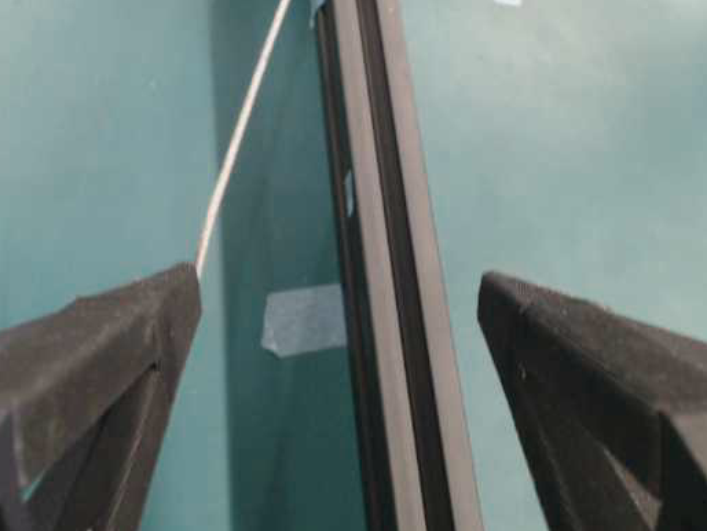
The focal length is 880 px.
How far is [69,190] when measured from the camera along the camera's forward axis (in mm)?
229

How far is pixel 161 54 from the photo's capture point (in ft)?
0.843

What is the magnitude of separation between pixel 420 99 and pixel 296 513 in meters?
0.136

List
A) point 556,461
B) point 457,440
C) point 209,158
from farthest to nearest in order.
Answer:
point 209,158
point 457,440
point 556,461

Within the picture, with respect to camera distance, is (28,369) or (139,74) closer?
(28,369)

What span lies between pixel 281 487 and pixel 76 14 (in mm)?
149

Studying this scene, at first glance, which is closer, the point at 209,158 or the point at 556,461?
the point at 556,461

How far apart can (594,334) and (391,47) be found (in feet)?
0.443

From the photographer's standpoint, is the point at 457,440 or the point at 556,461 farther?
the point at 457,440

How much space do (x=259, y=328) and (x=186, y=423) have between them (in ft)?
0.104

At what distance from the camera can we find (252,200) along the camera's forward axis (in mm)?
244

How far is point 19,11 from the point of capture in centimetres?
24.9

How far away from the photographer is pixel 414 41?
0.289 m

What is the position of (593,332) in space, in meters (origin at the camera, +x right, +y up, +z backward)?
(0.034, -0.009, -0.124)

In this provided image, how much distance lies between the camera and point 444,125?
0.910ft

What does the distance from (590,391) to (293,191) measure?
0.484ft

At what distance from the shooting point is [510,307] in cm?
15.0

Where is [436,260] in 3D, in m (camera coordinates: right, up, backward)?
(0.020, 0.001, -0.214)

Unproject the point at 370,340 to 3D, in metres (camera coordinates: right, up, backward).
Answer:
(0.004, -0.017, -0.199)

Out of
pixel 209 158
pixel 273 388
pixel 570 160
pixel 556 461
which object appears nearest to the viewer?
pixel 556 461

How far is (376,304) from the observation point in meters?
0.200

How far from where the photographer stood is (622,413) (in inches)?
4.12

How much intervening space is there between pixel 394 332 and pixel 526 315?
58 mm
